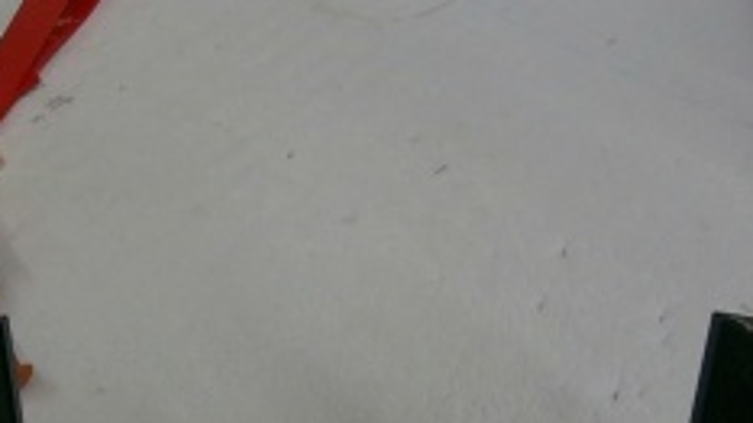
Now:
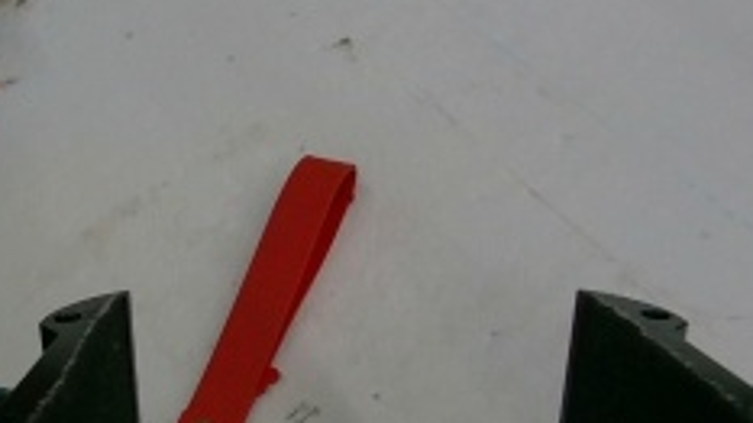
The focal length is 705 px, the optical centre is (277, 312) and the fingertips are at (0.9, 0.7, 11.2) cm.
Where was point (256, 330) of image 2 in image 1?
[20, 49]
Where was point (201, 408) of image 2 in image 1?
out of view
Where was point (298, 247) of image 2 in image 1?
out of view
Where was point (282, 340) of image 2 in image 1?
[46, 61]
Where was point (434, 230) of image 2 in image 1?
out of view
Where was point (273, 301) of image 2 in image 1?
[34, 32]
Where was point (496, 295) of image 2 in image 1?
[219, 25]
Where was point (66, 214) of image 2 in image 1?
out of view
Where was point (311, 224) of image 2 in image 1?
out of view
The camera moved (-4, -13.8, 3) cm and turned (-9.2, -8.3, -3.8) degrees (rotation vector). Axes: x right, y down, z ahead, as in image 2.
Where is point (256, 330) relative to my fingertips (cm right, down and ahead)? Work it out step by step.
In image 1: (20, 49)
Lens distortion: small
Without the rotation = (20, 49) rotated by (9.2, 8.3, 3.8) degrees = (138, -89)
Parallax in y = -89 - 330 = -419 px
Pixels from centre = -89 - 312 = -401 px
Depth = (focal length · move down - pixels from centre · move ahead) / parallax = (705 · (-13.8) - (-401) · 3) / (-419) = (-9729 - (-1203)) / (-419) = -8526 / (-419) = 20.3 cm
Right of the camera = (x - centre x) · depth / focal length = (256 - 277) · 20.3 / 705 = -0.6 cm
Down from the camera = (y - centre y) · depth / focal length = (330 - 312) · 20.3 / 705 = 0.5 cm
From the fingertips = (right, down, depth) - fingertips = (-0.6, 0.5, 20.3) - (0.9, 0.7, 11.2) = (-1.5, -0.2, 9.1) cm
Between the fingers? no
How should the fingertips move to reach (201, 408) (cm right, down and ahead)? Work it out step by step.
In image 1: out of view, so can't triangulate
Depth ≈ 19.3 cm
Right of the camera = (x - centre x) · depth / focal length = (201 - 277) · 19.3 / 705 = -2.1 cm
Down from the camera = (y - centre y) · depth / focal length = (408 - 312) · 19.3 / 705 = 2.6 cm
From the fingertips = (right, down, depth) - fingertips = (-2.1, 2.6, 19.3) - (0.9, 0.7, 11.2) = (-3.0, 1.9, 8.1) cm
Between the fingers? no
